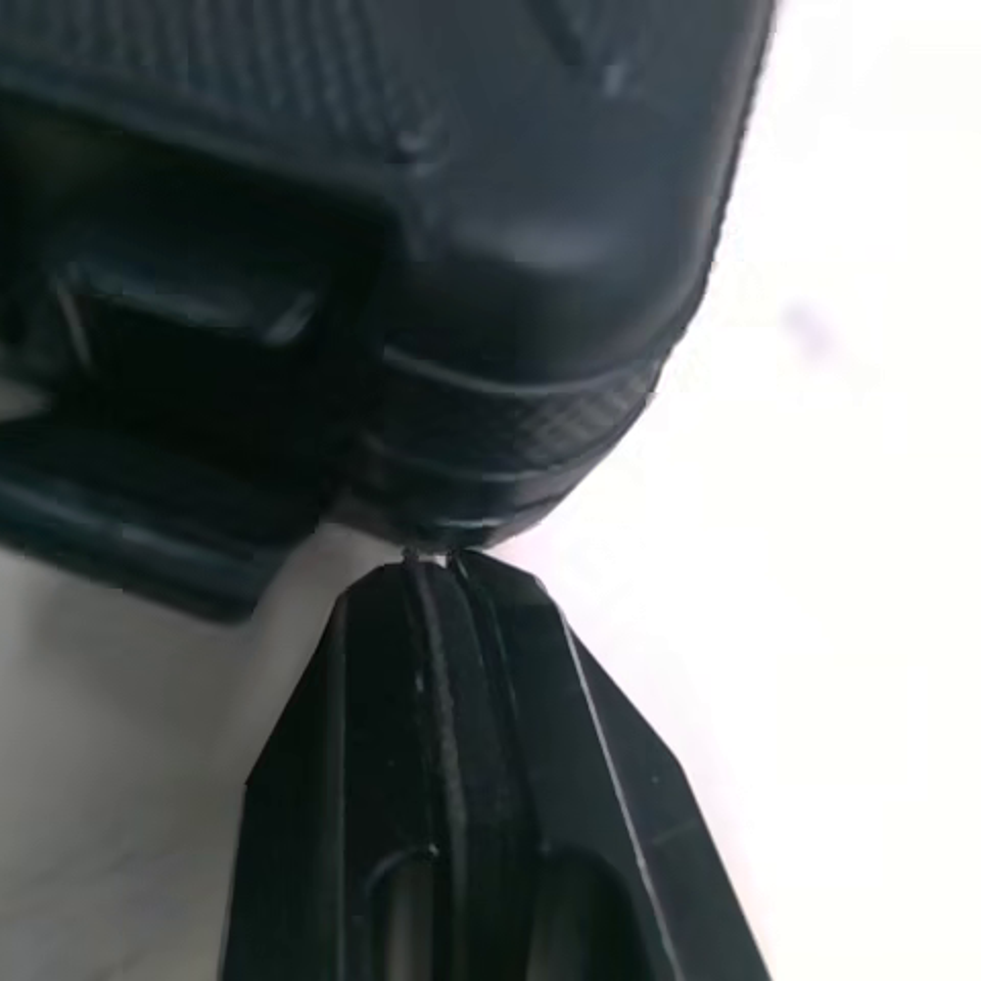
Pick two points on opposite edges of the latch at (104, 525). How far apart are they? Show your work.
Real size ≈ 1.3 cm
Edge pixels: (86, 575), (138, 435)
Size in pixels = √((138 − 86)² + (575 − 435)²) = 149 px
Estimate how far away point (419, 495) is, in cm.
6.8
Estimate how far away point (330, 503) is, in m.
0.072
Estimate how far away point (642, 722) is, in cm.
6.4
